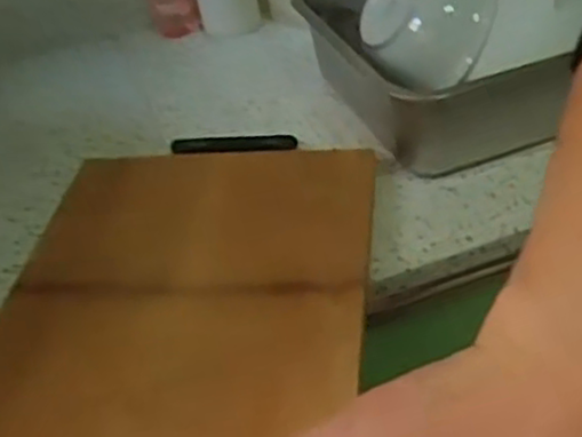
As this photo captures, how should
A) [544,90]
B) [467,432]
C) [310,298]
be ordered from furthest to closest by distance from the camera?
[544,90] > [310,298] > [467,432]

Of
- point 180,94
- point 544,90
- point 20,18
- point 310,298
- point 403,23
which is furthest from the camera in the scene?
point 20,18

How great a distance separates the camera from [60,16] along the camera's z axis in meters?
1.029

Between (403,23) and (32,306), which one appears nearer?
(32,306)

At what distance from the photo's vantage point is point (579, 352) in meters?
0.267

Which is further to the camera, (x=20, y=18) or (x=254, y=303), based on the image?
(x=20, y=18)

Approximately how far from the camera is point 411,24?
773mm

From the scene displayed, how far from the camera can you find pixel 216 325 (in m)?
0.595

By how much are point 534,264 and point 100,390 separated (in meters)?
0.368

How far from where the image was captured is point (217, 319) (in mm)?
599

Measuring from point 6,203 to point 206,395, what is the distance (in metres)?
0.342

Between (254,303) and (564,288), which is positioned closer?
(564,288)

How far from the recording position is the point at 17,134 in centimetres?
84.9

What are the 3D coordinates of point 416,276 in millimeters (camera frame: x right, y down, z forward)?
(102, 47, 657)

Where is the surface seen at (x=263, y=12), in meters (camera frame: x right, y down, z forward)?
(-0.036, -0.275, 1.085)

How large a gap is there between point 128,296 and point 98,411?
0.100m

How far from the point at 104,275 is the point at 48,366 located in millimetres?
87

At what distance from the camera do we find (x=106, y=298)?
2.046ft

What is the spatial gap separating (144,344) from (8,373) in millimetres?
95

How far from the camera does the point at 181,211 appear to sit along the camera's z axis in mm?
687

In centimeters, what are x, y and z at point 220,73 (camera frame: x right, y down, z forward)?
(-7.9, -16.1, 91.0)

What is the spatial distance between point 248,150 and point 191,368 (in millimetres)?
260

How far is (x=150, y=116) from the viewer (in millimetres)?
862
